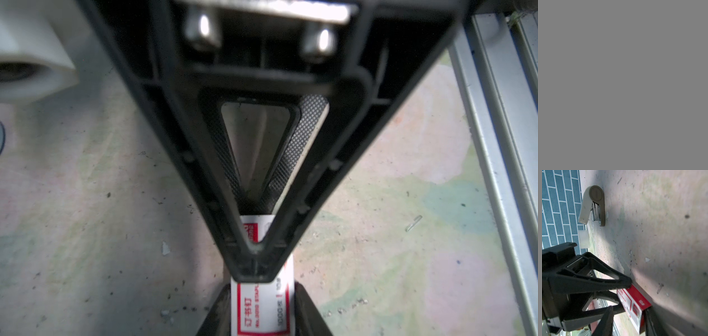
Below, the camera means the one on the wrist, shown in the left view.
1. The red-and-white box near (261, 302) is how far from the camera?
8.5 centimetres
